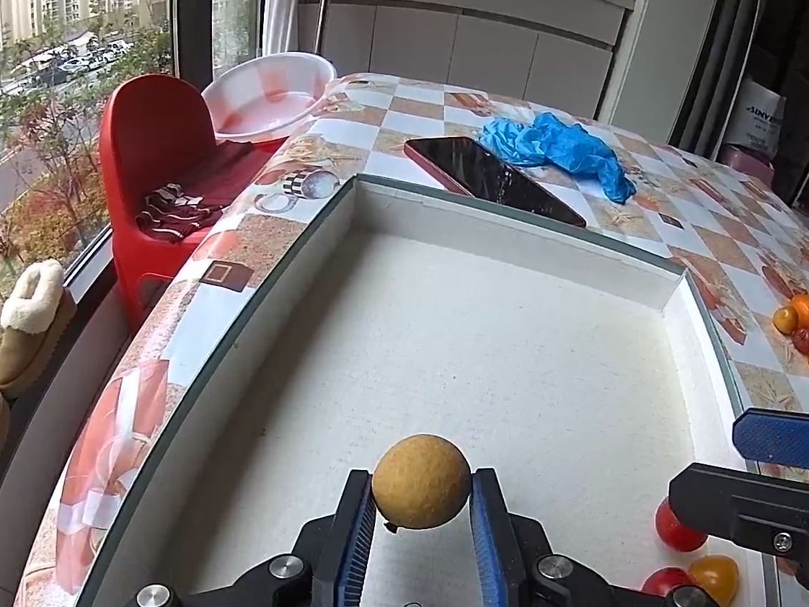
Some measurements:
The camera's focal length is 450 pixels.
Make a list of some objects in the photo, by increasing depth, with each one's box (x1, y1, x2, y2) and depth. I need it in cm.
red cherry tomato: [641, 567, 695, 597], 12.3 cm
orange fruit: [772, 306, 798, 336], 26.8 cm
black smartphone: [404, 137, 587, 228], 33.5 cm
blue glove: [478, 112, 635, 203], 37.2 cm
red plastic chair: [99, 74, 273, 328], 65.0 cm
clear plastic bowl: [203, 52, 337, 142], 107.9 cm

